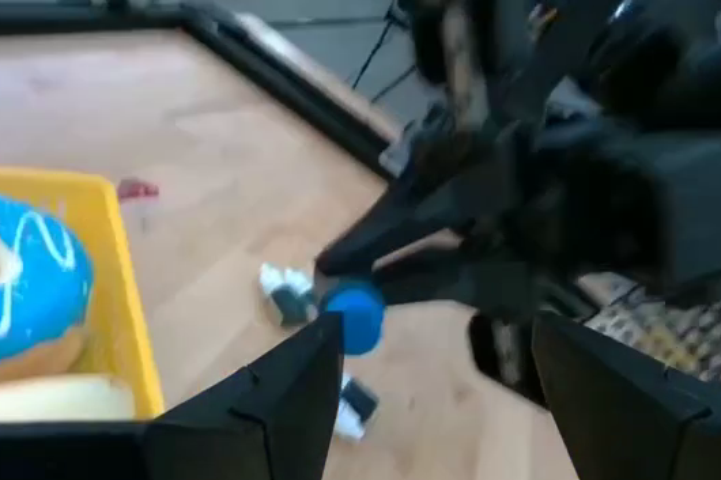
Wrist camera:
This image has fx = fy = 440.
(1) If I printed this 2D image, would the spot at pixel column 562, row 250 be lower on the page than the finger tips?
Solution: nope
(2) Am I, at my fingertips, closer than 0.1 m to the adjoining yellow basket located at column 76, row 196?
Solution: nope
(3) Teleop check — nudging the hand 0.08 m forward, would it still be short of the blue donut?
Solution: nope
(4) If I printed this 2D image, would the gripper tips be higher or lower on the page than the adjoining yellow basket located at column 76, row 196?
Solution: lower
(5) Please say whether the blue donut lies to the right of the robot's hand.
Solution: nope
